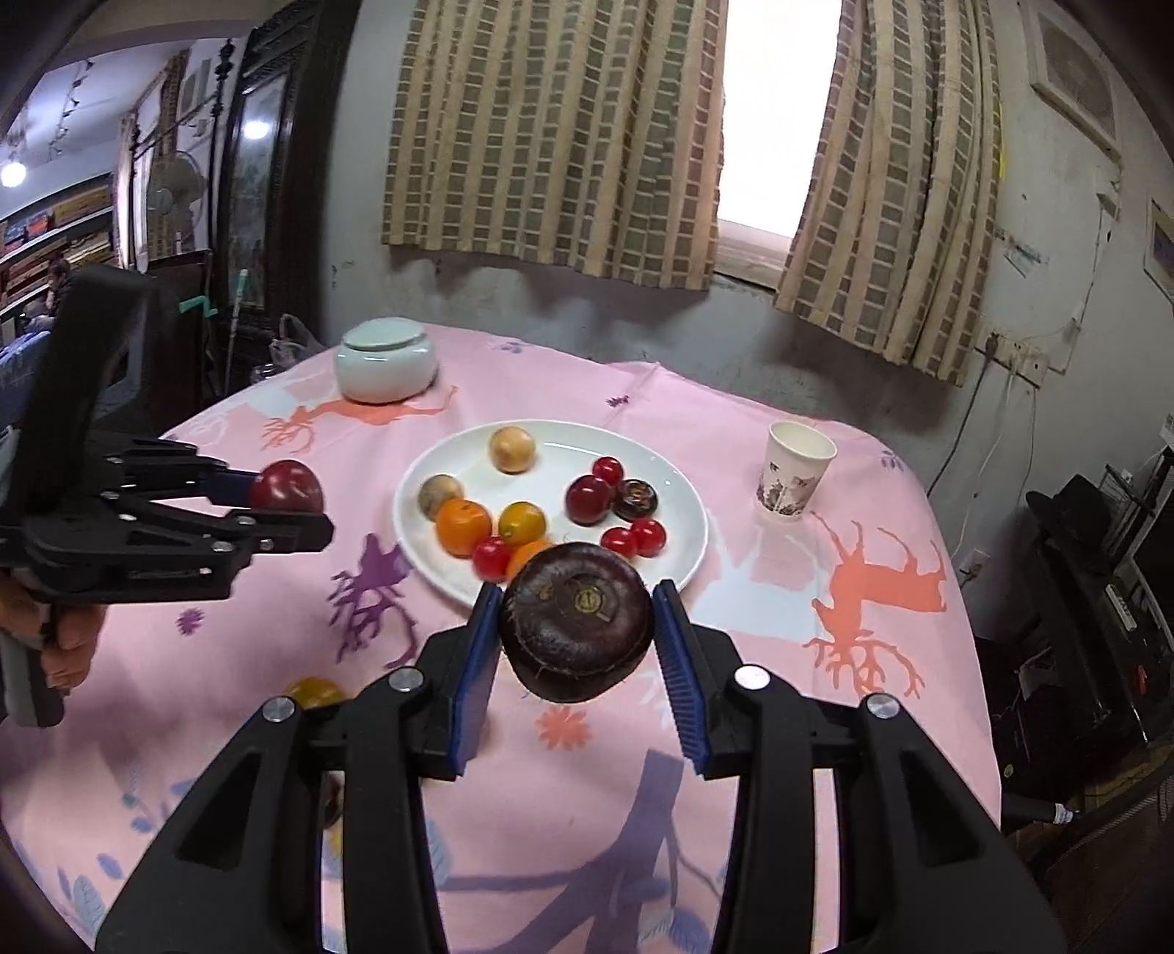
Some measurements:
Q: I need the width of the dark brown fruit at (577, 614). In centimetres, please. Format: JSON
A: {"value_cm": 3.9}
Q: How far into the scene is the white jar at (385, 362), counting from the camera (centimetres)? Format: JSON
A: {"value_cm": 49.3}
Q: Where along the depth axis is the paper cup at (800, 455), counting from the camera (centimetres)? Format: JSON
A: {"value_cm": 37.0}
